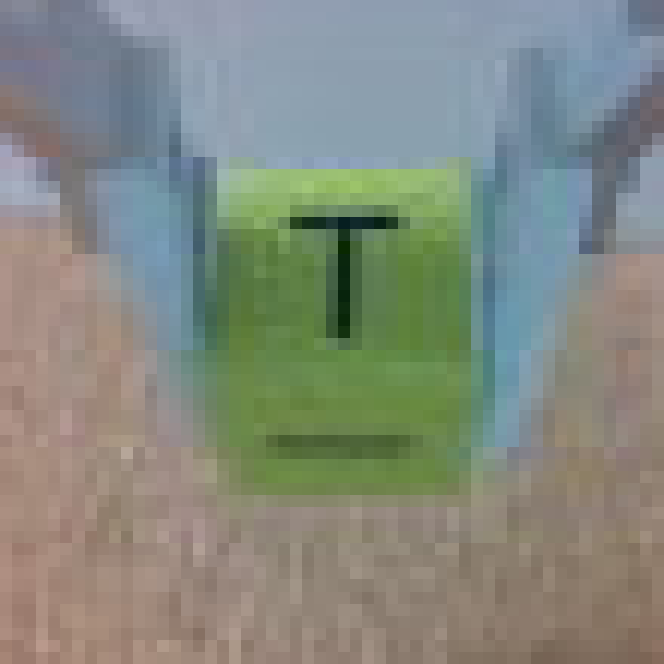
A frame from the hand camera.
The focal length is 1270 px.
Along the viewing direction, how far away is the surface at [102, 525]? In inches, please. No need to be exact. Roughly 14 in.
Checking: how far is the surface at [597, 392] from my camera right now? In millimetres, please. Roughly 364 mm.
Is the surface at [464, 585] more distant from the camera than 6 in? Yes.
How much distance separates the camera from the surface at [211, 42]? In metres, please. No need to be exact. Roughly 0.38 m.
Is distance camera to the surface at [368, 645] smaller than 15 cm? No.
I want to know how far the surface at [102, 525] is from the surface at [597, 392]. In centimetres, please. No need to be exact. Roughly 14 cm.
